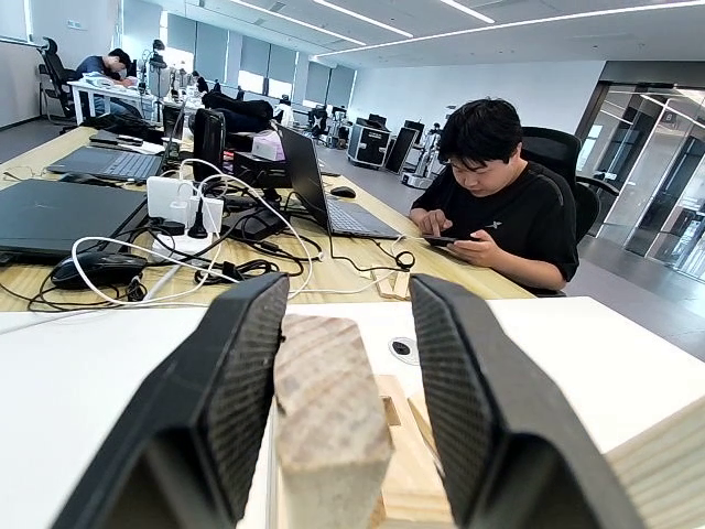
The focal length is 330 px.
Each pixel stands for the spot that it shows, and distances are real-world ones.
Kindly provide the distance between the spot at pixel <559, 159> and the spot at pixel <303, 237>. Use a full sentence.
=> The spot at pixel <559, 159> and the spot at pixel <303, 237> are 854mm apart.
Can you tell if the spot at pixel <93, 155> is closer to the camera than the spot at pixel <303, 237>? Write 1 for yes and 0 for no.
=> 0
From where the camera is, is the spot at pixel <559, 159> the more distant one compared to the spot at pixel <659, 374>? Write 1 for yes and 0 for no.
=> 1
